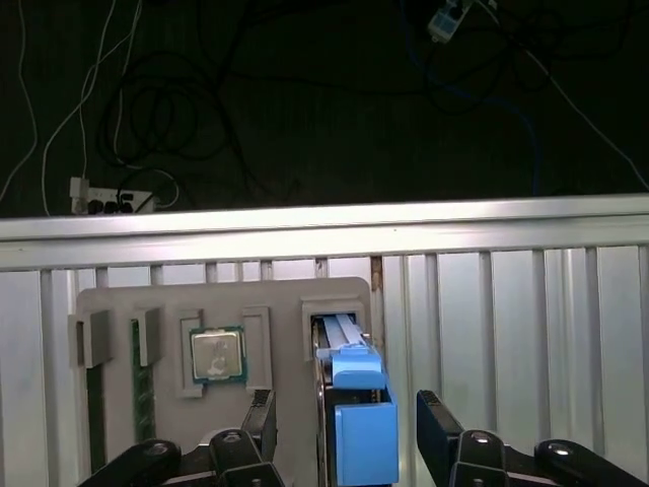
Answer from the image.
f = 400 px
In this image, is the processor chip narrower than 7 centimetres? Reply YES or NO. -> YES
